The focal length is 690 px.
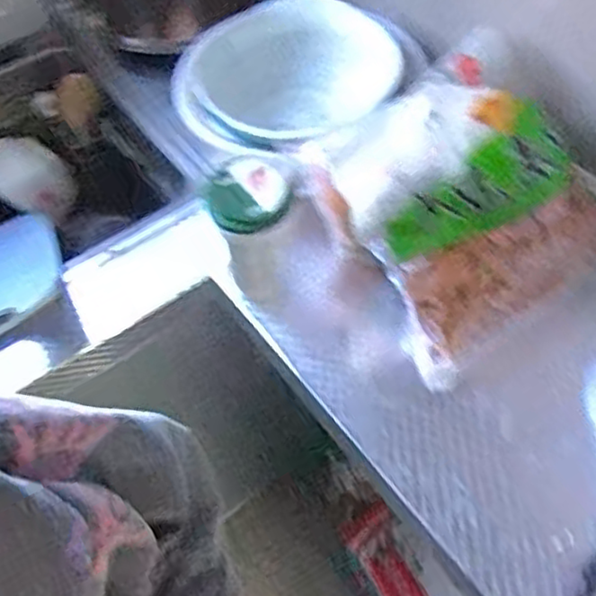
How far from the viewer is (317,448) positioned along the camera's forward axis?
1.17 metres

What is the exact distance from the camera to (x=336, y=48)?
829mm

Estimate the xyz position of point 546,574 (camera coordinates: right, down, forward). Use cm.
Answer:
(19.2, 21.3, 57.1)

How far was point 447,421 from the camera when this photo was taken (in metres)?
0.66

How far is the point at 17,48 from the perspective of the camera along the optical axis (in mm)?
990

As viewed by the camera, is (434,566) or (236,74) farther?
(434,566)

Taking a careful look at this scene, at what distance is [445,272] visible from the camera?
2.132 ft

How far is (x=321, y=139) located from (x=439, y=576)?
2.205 feet

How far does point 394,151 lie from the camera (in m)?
0.59

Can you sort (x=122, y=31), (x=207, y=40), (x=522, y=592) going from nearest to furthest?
1. (x=522, y=592)
2. (x=207, y=40)
3. (x=122, y=31)

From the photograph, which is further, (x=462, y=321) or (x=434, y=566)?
(x=434, y=566)

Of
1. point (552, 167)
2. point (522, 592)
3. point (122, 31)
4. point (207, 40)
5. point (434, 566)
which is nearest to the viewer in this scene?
point (522, 592)

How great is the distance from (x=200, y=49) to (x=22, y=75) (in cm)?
37.5

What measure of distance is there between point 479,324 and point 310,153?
0.755 ft

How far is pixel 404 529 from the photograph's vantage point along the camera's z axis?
3.494 feet

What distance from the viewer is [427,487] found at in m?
0.61

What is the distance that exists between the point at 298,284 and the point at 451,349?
16.9 cm

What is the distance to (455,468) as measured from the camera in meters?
0.63

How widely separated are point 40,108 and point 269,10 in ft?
1.50

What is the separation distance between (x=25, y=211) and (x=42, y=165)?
0.08m

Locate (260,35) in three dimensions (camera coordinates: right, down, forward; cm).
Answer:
(-4.6, -31.8, 81.2)

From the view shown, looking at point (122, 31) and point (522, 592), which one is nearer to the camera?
point (522, 592)

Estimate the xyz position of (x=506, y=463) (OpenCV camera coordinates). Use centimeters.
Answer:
(18.1, 14.2, 63.0)
